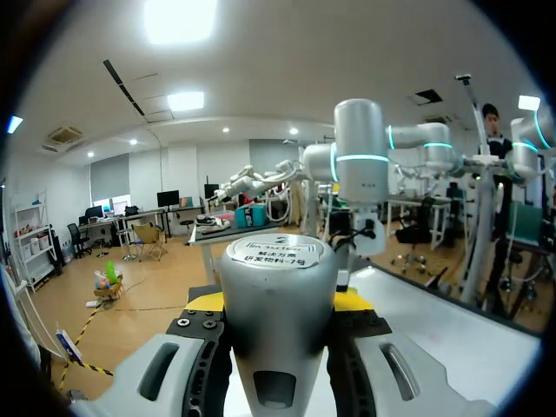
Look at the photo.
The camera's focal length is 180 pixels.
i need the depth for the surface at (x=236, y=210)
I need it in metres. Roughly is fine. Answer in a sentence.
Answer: The z-distance from the camera to the surface at (x=236, y=210) is 1.46 metres.
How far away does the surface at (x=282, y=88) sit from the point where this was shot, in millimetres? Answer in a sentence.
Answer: The distance from the camera to the surface at (x=282, y=88) is 2428 millimetres.
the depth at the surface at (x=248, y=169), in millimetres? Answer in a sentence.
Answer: The surface at (x=248, y=169) lies at roughly 2369 millimetres from the camera.
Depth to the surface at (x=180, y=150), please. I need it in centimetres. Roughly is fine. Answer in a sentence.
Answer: The camera is separated from the surface at (x=180, y=150) by 410 centimetres.
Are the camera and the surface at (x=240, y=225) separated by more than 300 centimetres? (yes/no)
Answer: No
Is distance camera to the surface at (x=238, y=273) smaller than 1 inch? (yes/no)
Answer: No
